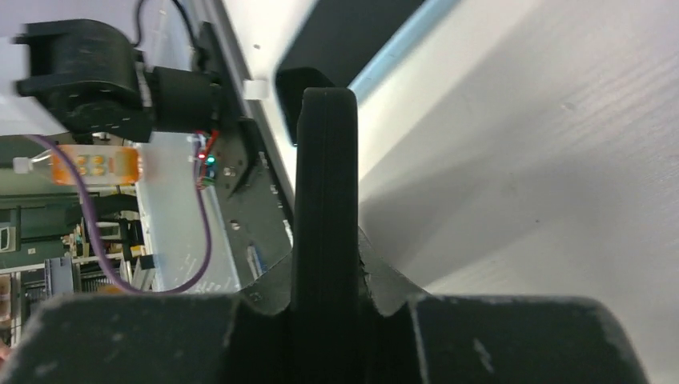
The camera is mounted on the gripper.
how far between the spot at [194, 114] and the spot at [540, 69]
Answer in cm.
approx 29.7 centimeters
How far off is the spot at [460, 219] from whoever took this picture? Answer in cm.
15.7 centimeters from the camera.
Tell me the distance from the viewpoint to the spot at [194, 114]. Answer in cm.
The camera is 33.3 centimeters from the spot at [194, 114].
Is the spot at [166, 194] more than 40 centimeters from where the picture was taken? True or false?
true
